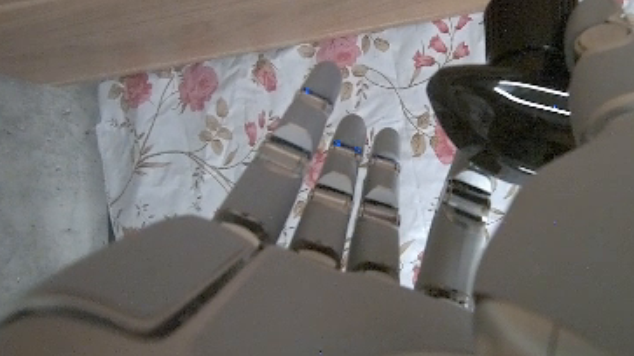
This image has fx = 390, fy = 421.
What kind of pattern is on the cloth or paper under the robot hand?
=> A floral pattern
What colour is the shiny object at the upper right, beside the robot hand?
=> The shiny object is black.
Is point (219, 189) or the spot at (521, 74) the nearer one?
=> spot at (521, 74)
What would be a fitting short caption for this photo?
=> Robot hand reaching beside a glossy object
